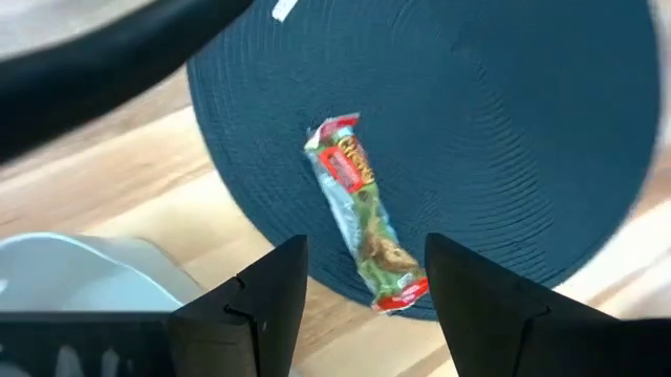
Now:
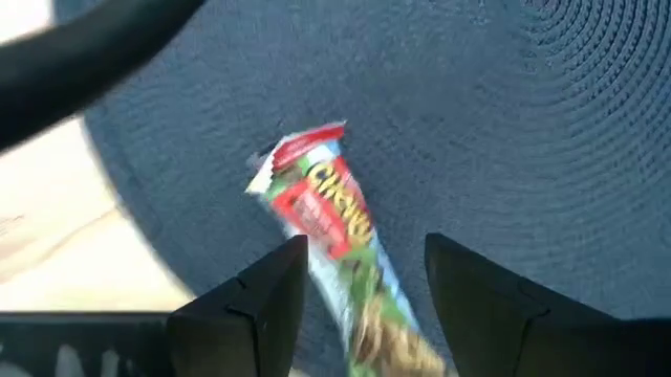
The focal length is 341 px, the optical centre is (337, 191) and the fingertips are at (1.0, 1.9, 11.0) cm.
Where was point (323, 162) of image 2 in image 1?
[346, 136]
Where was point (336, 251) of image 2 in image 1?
[354, 187]
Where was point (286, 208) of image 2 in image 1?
[326, 161]
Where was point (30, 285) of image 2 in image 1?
[153, 207]
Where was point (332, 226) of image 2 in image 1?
[352, 173]
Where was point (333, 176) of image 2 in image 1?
[352, 145]
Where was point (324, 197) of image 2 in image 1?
[347, 156]
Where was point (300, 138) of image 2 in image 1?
[334, 122]
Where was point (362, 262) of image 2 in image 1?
[369, 192]
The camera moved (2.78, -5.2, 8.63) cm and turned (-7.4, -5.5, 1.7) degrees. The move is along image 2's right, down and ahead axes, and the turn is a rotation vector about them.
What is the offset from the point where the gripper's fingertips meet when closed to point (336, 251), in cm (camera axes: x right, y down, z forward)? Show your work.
In image 1: (354, 187)
Lens distortion: small
Without the rotation = (354, 187) rotated by (7.4, 5.5, -1.7) degrees = (387, 141)
Disparity in y = 141 − 251 = -110 px
Pixels from centre = 141 − 191 = -50 px
Depth = (focal length × move down − pixels from centre × move ahead) ÷ disparity = (341 × (-5.2) − (-50) × 8.63) ÷ (-110) = (-1773.2 − (-431.5)) ÷ (-110) = -1341.7 ÷ (-110) = 12.2 cm
Right of the camera = (x − centre x) × depth ÷ focal length = (336 − 337) × 12.2 ÷ 341 = 0.0 cm
Down from the camera = (y − centre y) × depth ÷ focal length = (251 − 191) × 12.2 ÷ 341 = 2.1 cm
From the fingertips = (right, down, depth) − fingertips = (0.0, 2.1, 12.2) − (1.0, 1.9, 11.0) = (-1.0, 0.2, 1.2) cm
Between the fingers? maybe
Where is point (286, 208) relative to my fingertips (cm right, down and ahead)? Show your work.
In image 1: (326, 161)
Lens distortion: small
Without the rotation = (326, 161) rotated by (7.4, 5.5, -1.7) degrees = (357, 116)
Disparity in y = 116 − 208 = -92 px
Pixels from centre = 116 − 191 = -75 px
Depth = (focal length × move down − pixels from centre × move ahead) ÷ disparity = (341 × (-5.2) − (-75) × 8.63) ÷ (-92) = (-1773.2 − (-647.25)) ÷ (-92) = -1125.95 ÷ (-92) = 12.2 cm
Right of the camera = (x − centre x) × depth ÷ focal length = (286 − 337) × 12.2 ÷ 341 = -1.8 cm
Down from the camera = (y − centre y) × depth ÷ focal length = (208 − 191) × 12.2 ÷ 341 = 0.6 cm
From the fingertips = (right, down, depth) − fingertips = (-1.8, 0.6, 12.2) − (1.0, 1.9, 11.0) = (-2.8, -1.3, 1.2) cm
Between the fingers? no
